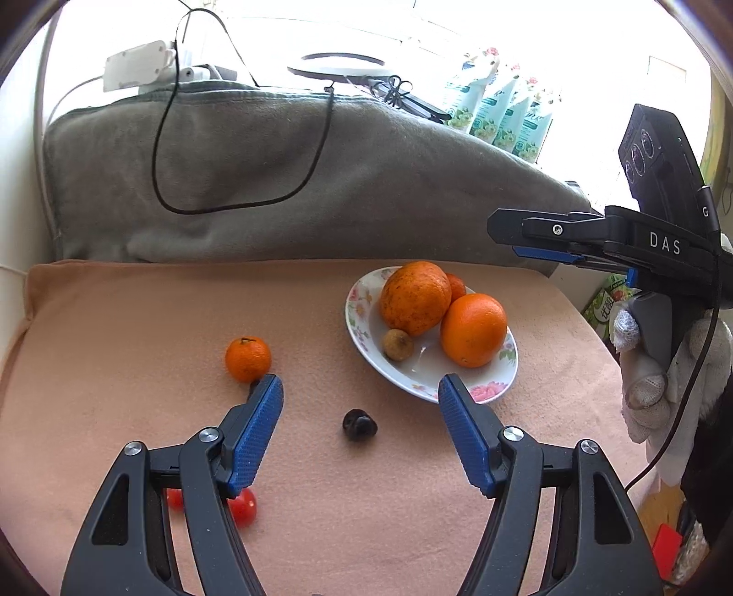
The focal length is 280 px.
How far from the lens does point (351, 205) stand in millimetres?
266

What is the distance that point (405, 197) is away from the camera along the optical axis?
280mm

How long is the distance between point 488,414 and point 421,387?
13.0 centimetres

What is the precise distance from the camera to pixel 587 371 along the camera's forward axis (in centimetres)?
29.7

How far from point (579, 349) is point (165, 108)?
590mm

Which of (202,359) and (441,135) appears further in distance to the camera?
(441,135)

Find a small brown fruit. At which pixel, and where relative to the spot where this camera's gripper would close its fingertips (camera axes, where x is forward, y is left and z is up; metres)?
(397, 345), offset (0.103, -0.030, 0.001)

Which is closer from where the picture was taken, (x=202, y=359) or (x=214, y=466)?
(x=214, y=466)

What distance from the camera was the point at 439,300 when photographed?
234 millimetres

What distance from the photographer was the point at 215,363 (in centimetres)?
20.6

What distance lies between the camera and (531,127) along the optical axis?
43.0cm

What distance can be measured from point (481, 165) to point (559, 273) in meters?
0.371

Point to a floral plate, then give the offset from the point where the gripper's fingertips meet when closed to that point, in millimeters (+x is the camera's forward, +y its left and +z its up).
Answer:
(428, 373), offset (111, -60, -27)

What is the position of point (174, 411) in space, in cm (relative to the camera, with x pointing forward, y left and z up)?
(16.5, 14.0, -8.0)

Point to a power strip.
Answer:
(137,71)

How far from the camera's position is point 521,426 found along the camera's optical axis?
21.9 cm

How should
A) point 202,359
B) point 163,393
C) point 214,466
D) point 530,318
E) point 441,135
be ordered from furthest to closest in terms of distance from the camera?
point 530,318, point 441,135, point 202,359, point 163,393, point 214,466

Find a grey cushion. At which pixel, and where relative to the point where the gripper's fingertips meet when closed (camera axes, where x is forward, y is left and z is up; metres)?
[274, 184], offset (0.112, 0.083, 0.150)

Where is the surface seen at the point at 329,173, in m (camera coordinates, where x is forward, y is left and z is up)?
(0.251, 0.031, 0.126)

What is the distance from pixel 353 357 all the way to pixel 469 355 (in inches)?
4.05

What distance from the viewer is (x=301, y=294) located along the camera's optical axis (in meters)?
0.288

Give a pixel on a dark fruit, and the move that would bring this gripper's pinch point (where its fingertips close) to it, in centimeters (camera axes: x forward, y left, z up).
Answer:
(360, 425), offset (4.9, 0.0, -4.8)

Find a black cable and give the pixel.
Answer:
(237,206)
